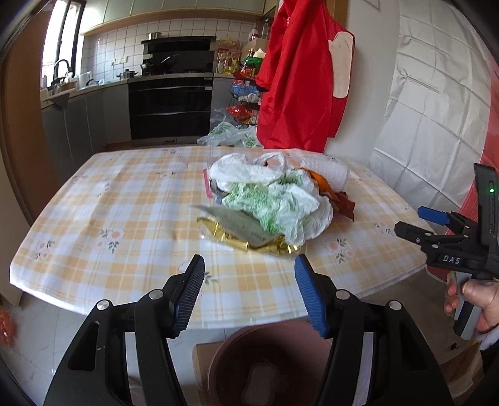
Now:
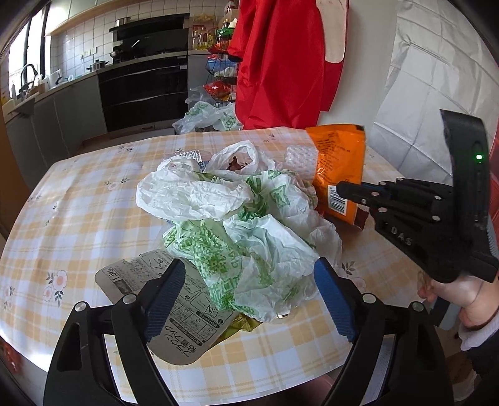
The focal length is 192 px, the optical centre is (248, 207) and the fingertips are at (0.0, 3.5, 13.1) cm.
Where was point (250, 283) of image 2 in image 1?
[285, 210]
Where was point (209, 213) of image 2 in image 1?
[262, 179]
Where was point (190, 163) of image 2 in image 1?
[244, 158]
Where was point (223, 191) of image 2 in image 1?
[270, 170]
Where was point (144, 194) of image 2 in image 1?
[220, 168]
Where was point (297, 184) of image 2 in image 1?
[308, 175]
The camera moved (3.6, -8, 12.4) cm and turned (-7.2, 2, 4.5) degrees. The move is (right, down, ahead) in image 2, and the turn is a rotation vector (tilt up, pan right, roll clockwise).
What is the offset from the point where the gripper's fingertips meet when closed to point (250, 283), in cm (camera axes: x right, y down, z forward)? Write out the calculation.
Same point in image 1: (285, 210)
Lens distortion: small
With the camera's turn undone = (285, 210) rotated by (7.2, -2, -4.5) degrees = (277, 183)
Parallax in y = 183 - 283 = -100 px
Pixels from centre = 183 - 207 = -24 px
Depth = (focal length * move down - pixels from centre * move ahead) / parallax = (192 * (-8) - (-24) * 12.4) / (-100) = (-1536 - (-297.6)) / (-100) = -1238.4 / (-100) = 12.4 cm
Right of the camera ~ 0.2 cm
Down from the camera ~ 5.2 cm
From the fingertips = (right, down, depth) - fingertips = (0.2, 5.2, 12.4) - (0.0, 3.5, 13.1) = (0.2, 1.7, -0.7) cm
Would the fingertips close on that exact spot? maybe
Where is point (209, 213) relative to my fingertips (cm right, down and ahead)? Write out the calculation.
Same point in image 1: (262, 179)
Lens distortion: small
With the camera's turn undone = (262, 179) rotated by (7.2, -2, -4.5) degrees = (252, 153)
Parallax in y = 153 - 213 = -60 px
Pixels from centre = 153 - 207 = -54 px
Depth = (focal length * move down - pixels from centre * move ahead) / parallax = (192 * (-8) - (-54) * 12.4) / (-60) = (-1536 - (-669.6)) / (-60) = -866.4 / (-60) = 14.4 cm
Right of the camera = (x - centre x) * depth / focal length = (209 - 248) * 14.4 / 192 = -2.9 cm
Down from the camera = (y - centre y) * depth / focal length = (213 - 207) * 14.4 / 192 = 0.5 cm
From the fingertips = (right, down, depth) - fingertips = (-2.9, 0.5, 14.4) - (0.0, 3.5, 13.1) = (-2.9, -3.0, 1.3) cm
Would the fingertips close on that exact spot? no
